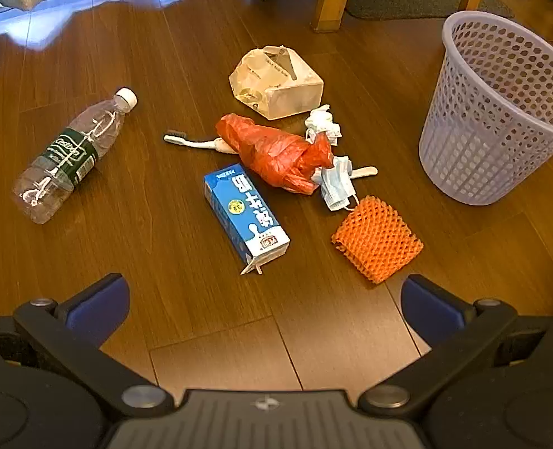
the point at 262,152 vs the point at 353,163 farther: The point at 353,163.
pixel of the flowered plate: Not visible.
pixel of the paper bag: 277,82
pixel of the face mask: 338,186
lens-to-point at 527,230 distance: 57.1 centimeters.
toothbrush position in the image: 182,140
